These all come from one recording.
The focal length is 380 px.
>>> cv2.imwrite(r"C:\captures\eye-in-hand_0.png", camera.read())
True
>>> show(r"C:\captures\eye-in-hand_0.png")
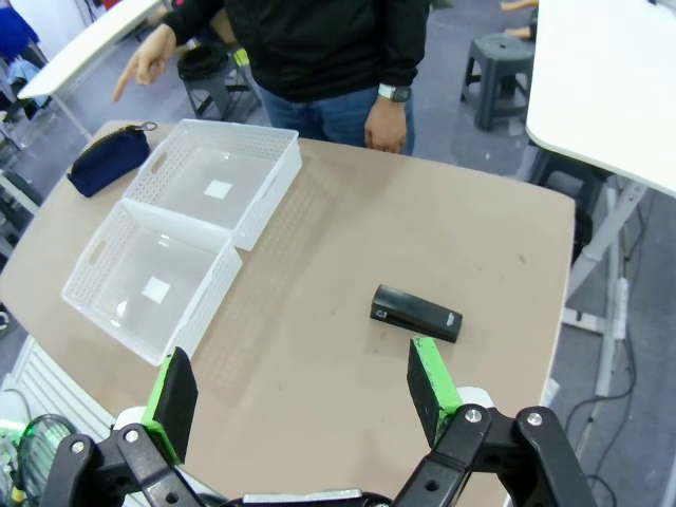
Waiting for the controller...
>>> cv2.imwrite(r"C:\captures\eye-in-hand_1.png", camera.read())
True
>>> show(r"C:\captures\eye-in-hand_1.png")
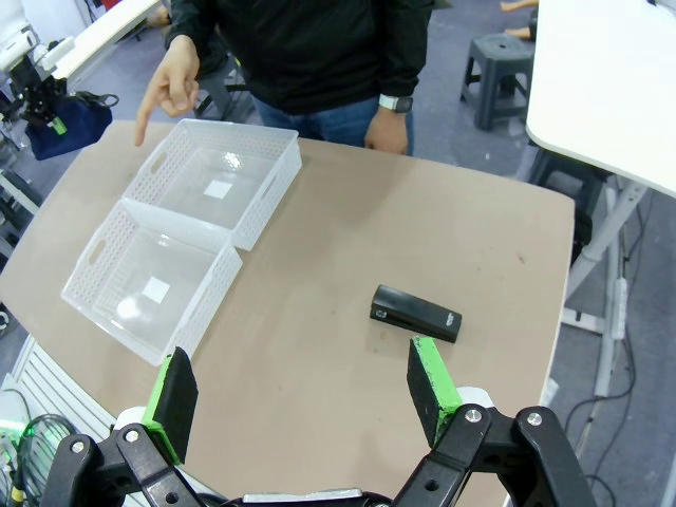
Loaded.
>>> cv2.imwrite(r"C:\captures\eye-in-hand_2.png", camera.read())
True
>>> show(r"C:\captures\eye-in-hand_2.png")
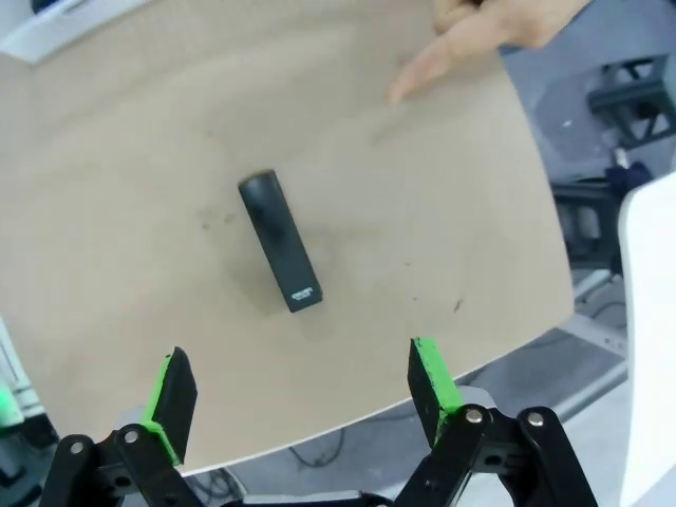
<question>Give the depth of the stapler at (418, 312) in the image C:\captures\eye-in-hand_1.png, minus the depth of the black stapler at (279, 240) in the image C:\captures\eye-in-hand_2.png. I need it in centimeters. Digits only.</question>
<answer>17.1</answer>
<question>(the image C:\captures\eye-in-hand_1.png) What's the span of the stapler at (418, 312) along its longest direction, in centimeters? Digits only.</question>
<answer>11.3</answer>
